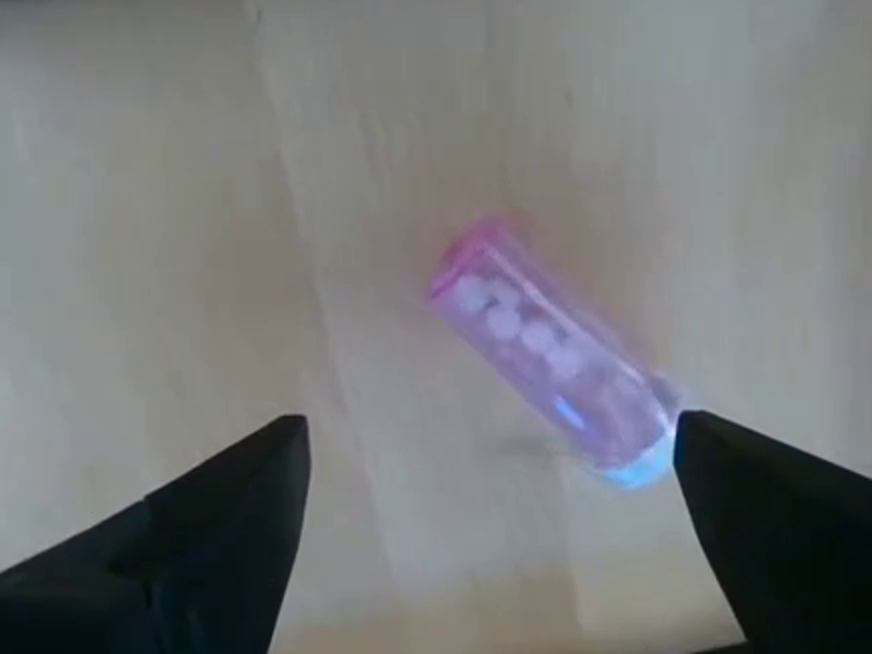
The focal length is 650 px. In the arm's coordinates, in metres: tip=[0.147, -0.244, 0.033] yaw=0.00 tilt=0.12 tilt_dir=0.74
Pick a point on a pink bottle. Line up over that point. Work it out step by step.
Pink bottle: pixel (559, 365)
Where the gripper would land: (455, 365)
Gap right in the image ≈ 0.025 m
Gap up in the image ≈ 0.000 m
Image right, in the arm's axes = (cos(yaw), sin(yaw)) = (cos(0.00), sin(0.00)) = (1.000, 0.000)
Image up, in the arm's axes = (-sin(yaw), cos(yaw)) = (0.000, 1.000)
Move = gap right × image right + gap up × image up = 0.025 × (1.000, 0.000) + 0.000 × (0.000, 1.000) = (0.025, 0.000) m
Target = tip + move = (0.147, -0.244) + (0.025, 0.000) = (0.172, -0.244) m
Distance to move = √(0.025² + 0.000²) = 0.025 m
Lined up already (within 0.02 m)? 0.025 ≥ 0.02, so no
